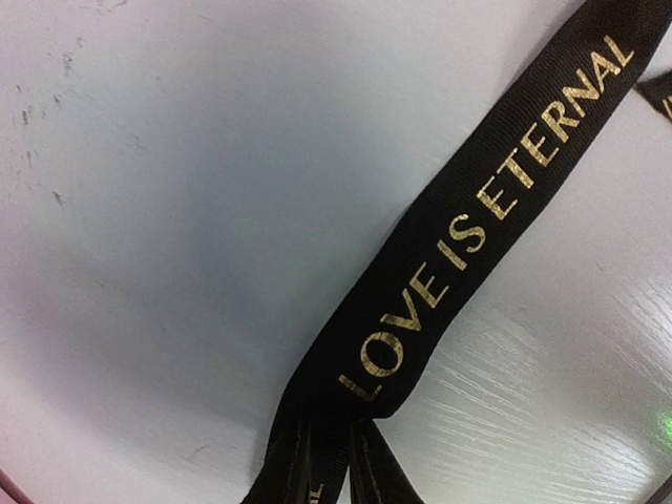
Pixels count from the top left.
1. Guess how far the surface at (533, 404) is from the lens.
Close to 3.5 inches.
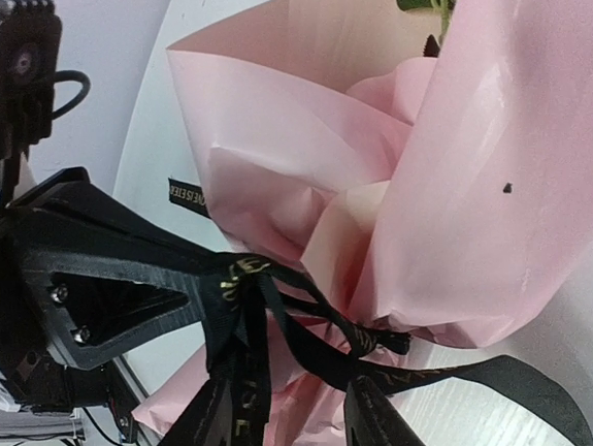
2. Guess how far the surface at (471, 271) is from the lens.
Close to 3.8 inches.
